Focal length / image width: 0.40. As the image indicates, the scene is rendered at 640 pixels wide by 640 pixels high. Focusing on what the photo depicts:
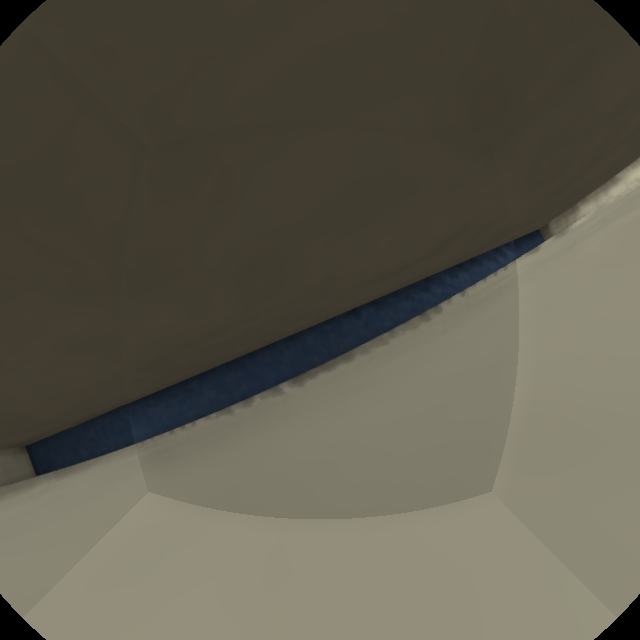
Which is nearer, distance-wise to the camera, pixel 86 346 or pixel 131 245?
pixel 131 245

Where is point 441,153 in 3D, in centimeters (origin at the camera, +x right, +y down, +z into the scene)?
(17.5, -24.0, 28.2)

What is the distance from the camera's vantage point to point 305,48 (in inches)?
3.90

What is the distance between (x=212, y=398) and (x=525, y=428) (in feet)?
4.083

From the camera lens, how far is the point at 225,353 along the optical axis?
94.5 cm

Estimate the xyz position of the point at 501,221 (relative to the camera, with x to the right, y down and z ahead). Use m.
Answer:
(0.855, -0.464, 0.920)

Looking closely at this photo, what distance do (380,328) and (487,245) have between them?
106.6cm

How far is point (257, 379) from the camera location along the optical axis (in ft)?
3.832

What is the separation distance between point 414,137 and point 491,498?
13.18 inches

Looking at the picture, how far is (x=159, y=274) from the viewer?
0.905 ft

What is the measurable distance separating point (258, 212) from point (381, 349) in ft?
0.717

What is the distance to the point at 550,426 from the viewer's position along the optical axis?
0.019 m

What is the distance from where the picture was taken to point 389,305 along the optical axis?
1.460 m

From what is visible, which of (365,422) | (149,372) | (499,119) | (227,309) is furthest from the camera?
(149,372)

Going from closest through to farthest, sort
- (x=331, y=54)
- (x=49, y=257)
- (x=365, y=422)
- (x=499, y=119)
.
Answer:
(x=365, y=422), (x=331, y=54), (x=49, y=257), (x=499, y=119)

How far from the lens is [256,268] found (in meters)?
0.405

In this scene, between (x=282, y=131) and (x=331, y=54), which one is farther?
(x=282, y=131)

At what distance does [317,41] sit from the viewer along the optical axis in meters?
0.095

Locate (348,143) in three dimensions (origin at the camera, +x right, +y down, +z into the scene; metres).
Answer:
(0.029, -0.181, 0.215)

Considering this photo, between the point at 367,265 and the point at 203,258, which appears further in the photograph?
the point at 367,265

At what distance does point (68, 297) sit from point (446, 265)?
5.756 ft

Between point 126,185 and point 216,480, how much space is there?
0.211m

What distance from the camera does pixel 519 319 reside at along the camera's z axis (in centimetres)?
7.2
